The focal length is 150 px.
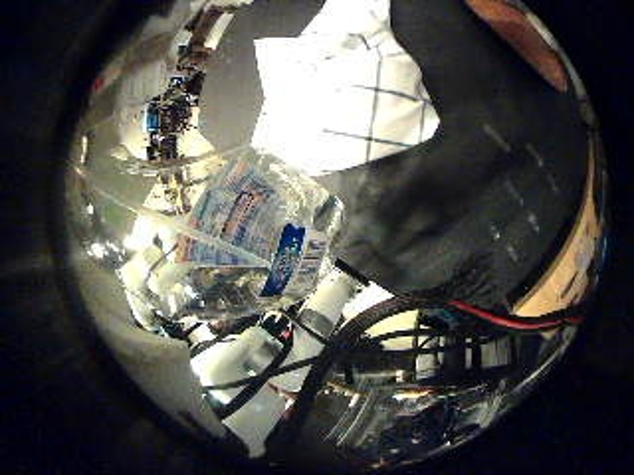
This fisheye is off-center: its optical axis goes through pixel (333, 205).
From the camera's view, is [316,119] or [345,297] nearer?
[316,119]

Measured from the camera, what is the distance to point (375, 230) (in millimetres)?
238

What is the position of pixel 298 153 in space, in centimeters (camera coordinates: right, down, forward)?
(-6.1, -7.2, 21.4)

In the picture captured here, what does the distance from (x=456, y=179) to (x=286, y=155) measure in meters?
0.26

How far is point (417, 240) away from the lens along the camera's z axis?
0.21m

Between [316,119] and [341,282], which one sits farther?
[341,282]

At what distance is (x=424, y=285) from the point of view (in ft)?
0.74

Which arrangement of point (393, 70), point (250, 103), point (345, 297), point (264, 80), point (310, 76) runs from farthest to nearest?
point (345, 297) > point (250, 103) > point (264, 80) > point (310, 76) > point (393, 70)

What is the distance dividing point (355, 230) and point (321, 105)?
198 mm

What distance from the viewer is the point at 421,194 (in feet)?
0.63

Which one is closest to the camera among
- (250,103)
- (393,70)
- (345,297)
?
(393,70)

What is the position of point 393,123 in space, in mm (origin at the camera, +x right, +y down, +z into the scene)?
(59, -84, 145)

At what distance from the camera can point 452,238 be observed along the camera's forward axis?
0.19 meters

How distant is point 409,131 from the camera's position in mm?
144

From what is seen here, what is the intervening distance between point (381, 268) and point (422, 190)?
15.5cm

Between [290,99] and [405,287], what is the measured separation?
15.20 inches

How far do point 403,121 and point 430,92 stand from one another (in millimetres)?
78

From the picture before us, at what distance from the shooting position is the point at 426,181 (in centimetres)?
18.4

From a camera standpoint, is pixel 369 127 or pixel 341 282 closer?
pixel 369 127

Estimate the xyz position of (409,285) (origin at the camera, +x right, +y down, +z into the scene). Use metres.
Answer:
(0.131, 0.158, 0.239)

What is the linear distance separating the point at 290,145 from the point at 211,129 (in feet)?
1.45

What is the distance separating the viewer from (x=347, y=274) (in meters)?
0.40

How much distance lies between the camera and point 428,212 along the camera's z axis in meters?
0.19
